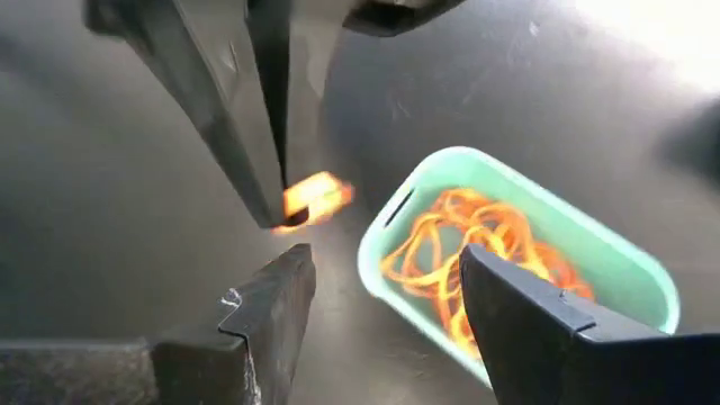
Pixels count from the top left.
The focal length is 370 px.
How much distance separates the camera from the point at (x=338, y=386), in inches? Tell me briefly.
The point at (x=338, y=386) appears at a camera distance of 10.2 in.
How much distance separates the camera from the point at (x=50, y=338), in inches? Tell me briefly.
The point at (x=50, y=338) appears at a camera distance of 11.9 in.
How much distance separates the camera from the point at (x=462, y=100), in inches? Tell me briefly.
The point at (x=462, y=100) appears at a camera distance of 11.7 in.
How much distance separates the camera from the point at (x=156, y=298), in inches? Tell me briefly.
The point at (x=156, y=298) appears at a camera distance of 11.6 in.
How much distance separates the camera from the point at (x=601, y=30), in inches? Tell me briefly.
The point at (x=601, y=30) appears at a camera distance of 11.6 in.
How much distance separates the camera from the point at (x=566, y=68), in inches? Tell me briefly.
The point at (x=566, y=68) appears at a camera distance of 11.5 in.
